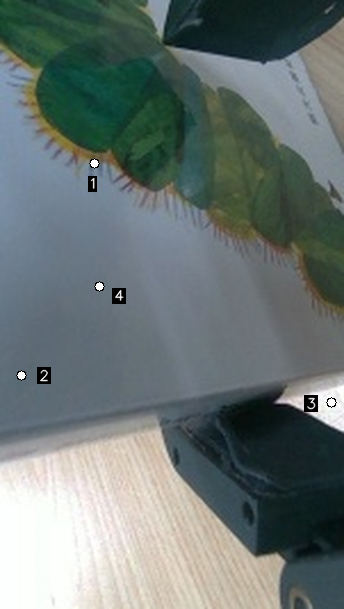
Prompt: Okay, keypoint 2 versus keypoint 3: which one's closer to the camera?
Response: Keypoint 2.

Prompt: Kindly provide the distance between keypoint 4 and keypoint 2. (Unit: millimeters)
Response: Roughly 16 mm.

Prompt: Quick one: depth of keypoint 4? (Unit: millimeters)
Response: Roughly 64 mm.

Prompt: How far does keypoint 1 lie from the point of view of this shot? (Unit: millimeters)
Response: Roughly 71 mm.

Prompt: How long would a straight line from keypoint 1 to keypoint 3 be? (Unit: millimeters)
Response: Roughly 103 mm.

